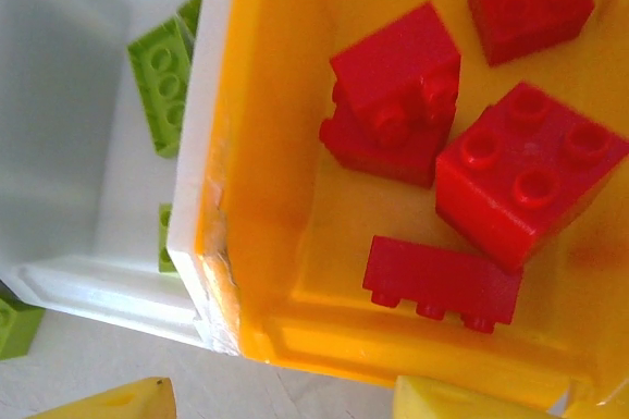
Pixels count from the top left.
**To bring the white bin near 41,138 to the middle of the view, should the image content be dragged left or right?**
right

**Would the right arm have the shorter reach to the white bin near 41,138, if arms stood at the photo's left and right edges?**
no

